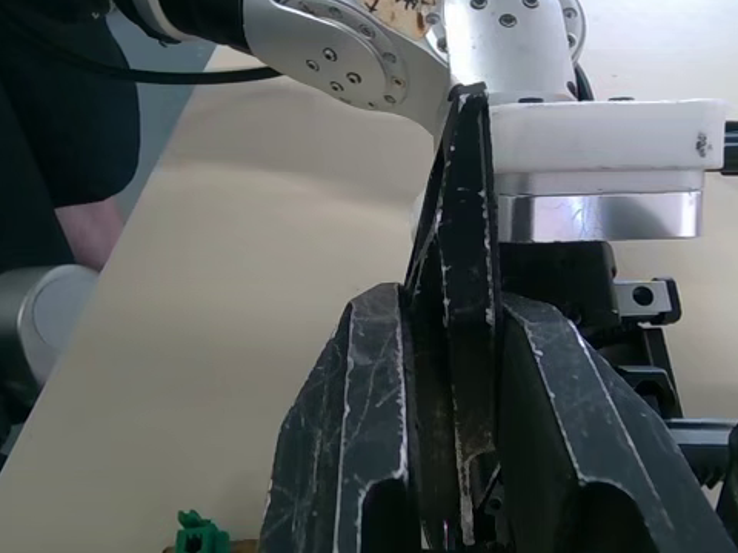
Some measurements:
<question>Give the depth of the point at (x=177, y=543) relative to the camera.
A. 131.5 centimetres
B. 66.2 centimetres
C. 33.3 centimetres
D. 16.8 centimetres</question>
<answer>D</answer>
<question>Say the depth of the point at (x=14, y=312).
A. 60.2 centimetres
B. 36.0 centimetres</question>
<answer>B</answer>
<question>From the camera, how far is the point at (x=545, y=211)?
A. 45.1 centimetres
B. 11.1 centimetres
C. 22.4 centimetres</question>
<answer>B</answer>
